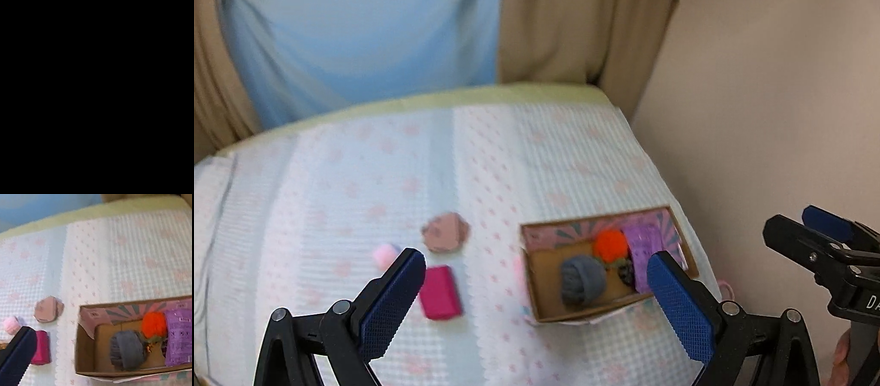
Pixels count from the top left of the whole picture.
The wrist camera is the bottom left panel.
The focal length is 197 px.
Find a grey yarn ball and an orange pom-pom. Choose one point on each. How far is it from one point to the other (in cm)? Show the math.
Grey yarn ball: pixel (127, 348), depth ~ 40.8 cm
Orange pom-pom: pixel (154, 324), depth ~ 43.7 cm
Gap in the image plane ~ 7.9 cm
Depth gap = 43.7 - 40.8 = 2.9 cm
Total distance = sqrt(gap in the image plane**2 + depth gap**2) = sqrt(7.9**2 + 2.9**2) = 8.4 cm
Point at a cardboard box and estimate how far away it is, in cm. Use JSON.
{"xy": [83, 352], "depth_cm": 41.5}
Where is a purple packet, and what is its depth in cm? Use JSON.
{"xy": [182, 336], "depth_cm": 41.7}
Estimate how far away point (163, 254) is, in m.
0.624
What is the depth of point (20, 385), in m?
0.439
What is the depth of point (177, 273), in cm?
57.0
